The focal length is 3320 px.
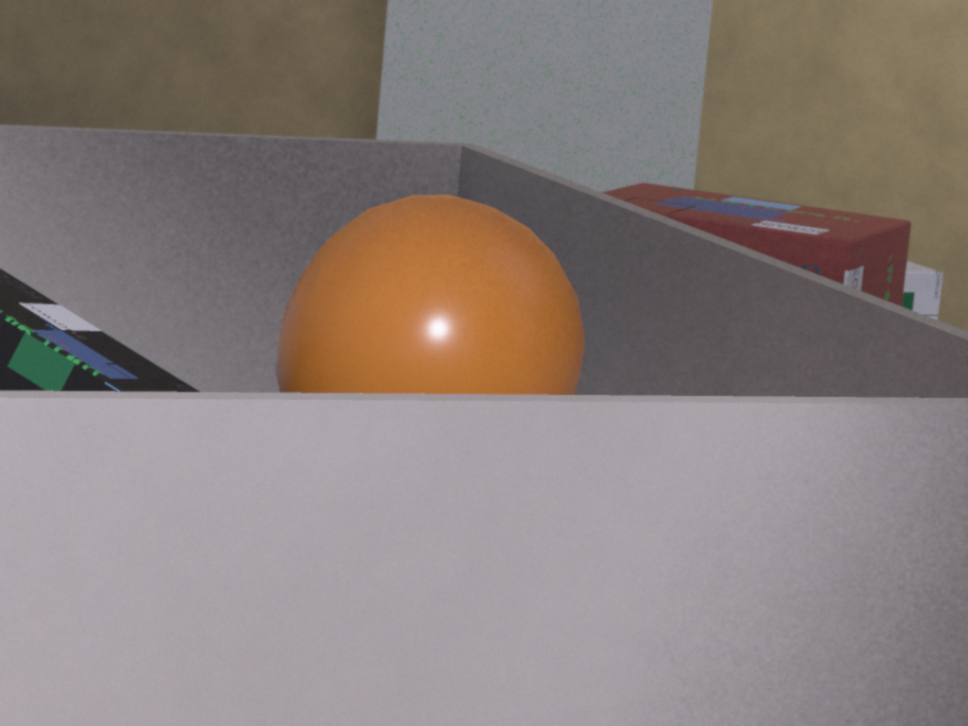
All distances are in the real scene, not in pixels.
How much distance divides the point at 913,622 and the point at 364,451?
0.128 m

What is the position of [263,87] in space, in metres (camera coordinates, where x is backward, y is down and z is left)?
(-3.871, -0.321, 0.257)

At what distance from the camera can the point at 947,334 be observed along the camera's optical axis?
0.757 m

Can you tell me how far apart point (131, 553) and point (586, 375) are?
1.127 feet

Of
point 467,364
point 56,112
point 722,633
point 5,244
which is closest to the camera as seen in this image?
point 722,633

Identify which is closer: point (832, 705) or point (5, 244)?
point (832, 705)

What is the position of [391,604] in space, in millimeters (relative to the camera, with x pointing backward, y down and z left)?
(-631, 46, 18)

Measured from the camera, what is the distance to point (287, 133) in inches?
152.52

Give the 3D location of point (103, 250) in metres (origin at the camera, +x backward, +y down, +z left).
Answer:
(-0.987, -0.033, 0.113)

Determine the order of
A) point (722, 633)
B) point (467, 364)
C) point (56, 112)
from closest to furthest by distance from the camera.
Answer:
point (722, 633)
point (467, 364)
point (56, 112)

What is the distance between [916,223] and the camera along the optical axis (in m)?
3.745

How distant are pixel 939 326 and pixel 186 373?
0.310 metres

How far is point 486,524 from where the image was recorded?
635 millimetres

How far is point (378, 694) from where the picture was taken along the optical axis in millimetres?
633

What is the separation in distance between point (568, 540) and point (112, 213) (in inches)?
14.74

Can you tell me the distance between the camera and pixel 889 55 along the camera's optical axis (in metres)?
3.721

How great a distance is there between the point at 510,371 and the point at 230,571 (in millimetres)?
189

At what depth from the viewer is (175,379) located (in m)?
0.836

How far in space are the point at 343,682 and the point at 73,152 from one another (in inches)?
14.96

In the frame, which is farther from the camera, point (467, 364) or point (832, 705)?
point (467, 364)

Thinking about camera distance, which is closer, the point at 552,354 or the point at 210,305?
the point at 552,354

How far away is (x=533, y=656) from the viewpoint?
645 mm

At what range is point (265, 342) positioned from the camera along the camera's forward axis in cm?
101.3
